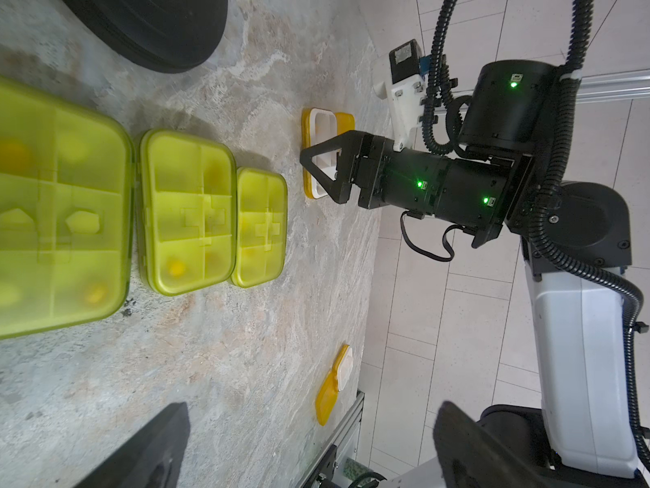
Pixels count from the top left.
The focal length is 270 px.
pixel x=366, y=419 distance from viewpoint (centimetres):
73.7
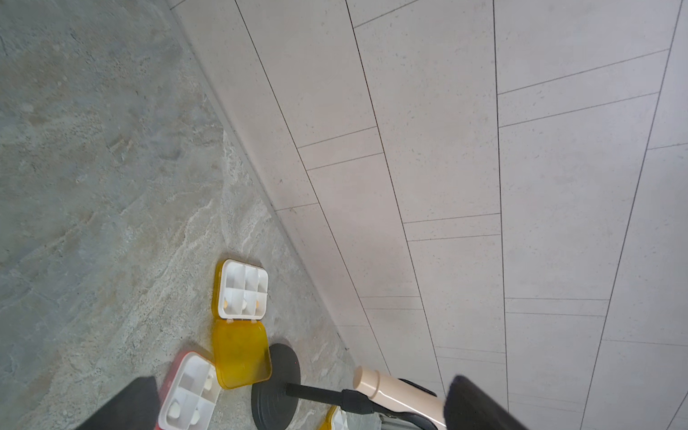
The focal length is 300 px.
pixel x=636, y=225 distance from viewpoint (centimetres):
41.3
